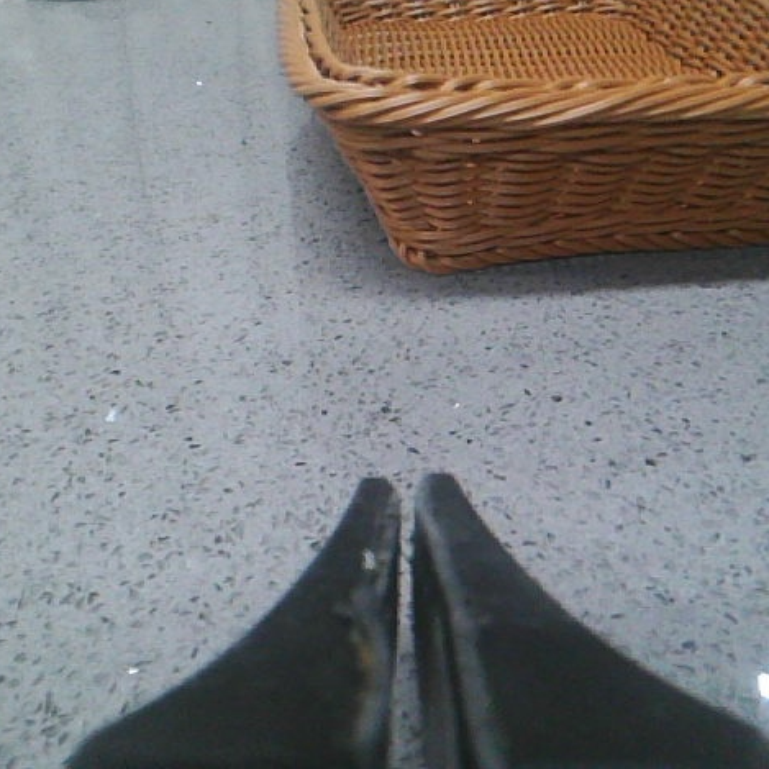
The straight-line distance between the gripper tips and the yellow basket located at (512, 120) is 13 cm.
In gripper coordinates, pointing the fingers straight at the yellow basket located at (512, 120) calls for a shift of 3 cm right and 5 cm up.
